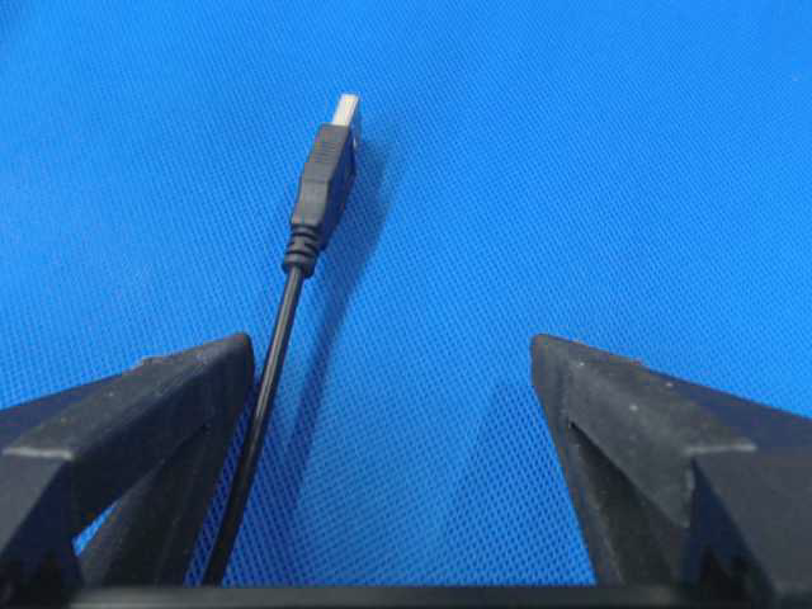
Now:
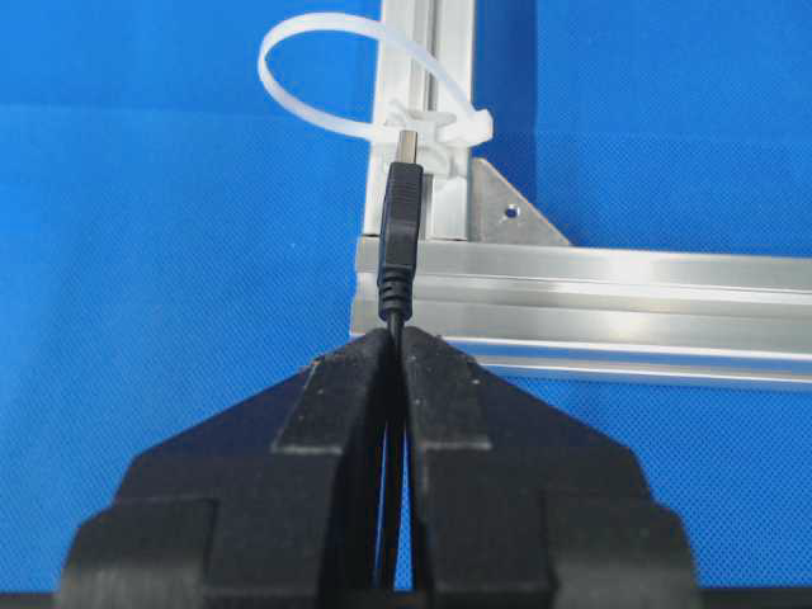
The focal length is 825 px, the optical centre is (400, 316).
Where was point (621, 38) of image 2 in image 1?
out of view
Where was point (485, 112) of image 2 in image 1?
out of view
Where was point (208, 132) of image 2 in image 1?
out of view
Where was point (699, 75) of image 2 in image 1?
out of view
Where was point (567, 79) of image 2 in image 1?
out of view
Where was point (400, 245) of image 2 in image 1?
moved
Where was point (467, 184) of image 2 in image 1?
out of view
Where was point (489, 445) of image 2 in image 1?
on the gripper
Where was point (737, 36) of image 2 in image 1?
out of view
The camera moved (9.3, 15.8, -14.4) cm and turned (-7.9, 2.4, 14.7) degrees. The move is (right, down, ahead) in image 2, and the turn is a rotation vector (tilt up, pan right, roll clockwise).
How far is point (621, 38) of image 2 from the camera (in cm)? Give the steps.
Same point in image 1: out of view, so can't triangulate
Depth by eye ≈ 29.5 cm
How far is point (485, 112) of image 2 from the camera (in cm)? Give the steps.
Same point in image 1: out of view, so can't triangulate
Depth by eye ≈ 23.2 cm
